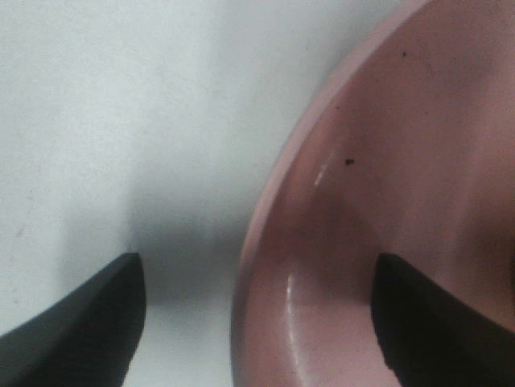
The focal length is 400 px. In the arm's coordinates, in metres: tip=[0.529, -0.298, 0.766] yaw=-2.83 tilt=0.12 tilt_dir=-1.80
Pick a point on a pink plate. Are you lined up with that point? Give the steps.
Pink plate: pixel (282, 186)
Spot straight below the gripper: (258, 283)
Offset right in the image ~ 0.007 m
Offset up in the image ~ 0.029 m
Image right, in the arm's axes = (cos(yaw), sin(yaw)) = (cos(-2.83), sin(-2.83)) = (-0.952, -0.307)
Image up, in the arm's axes = (-sin(yaw), cos(yaw)) = (0.307, -0.952)
Move = offset right * image right + offset up * image up = 0.007 * (-0.952, -0.307) + 0.029 * (0.307, -0.952) = (0.002, -0.030) m
New position = tip + move = (0.529, -0.298) + (0.002, -0.030) = (0.531, -0.328) m
Length of the move = sqrt(0.002**2 + (-0.030)**2) = 0.030 m
Lined up (within 0.02 m)? 0.030 >= 0.02, so no
